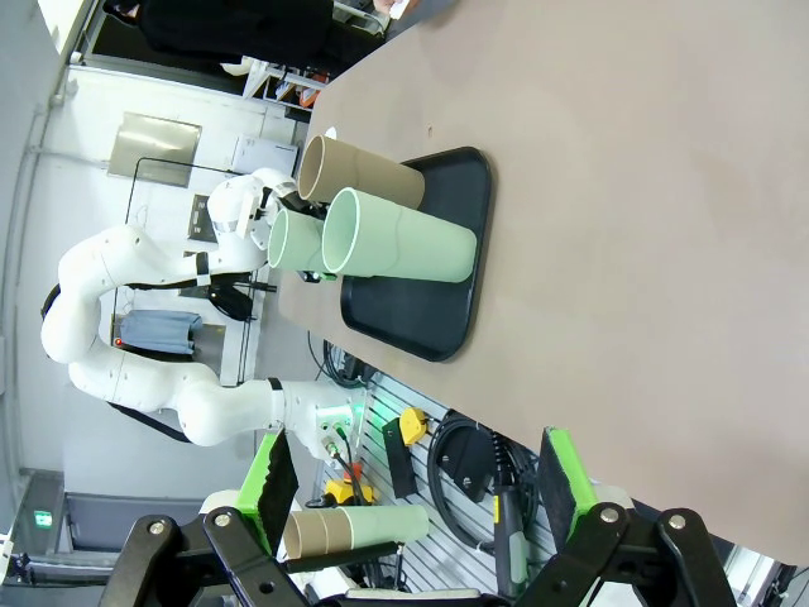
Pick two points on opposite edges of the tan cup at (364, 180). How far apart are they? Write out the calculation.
Actual size ≈ 17.1 cm
Opposite edges: (301, 164), (422, 195)
Apparent size = sqrt((422 - 301)^2 + (195 - 164)^2) = 125 px
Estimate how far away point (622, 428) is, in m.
0.340
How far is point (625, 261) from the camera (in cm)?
35.6
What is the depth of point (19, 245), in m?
2.922
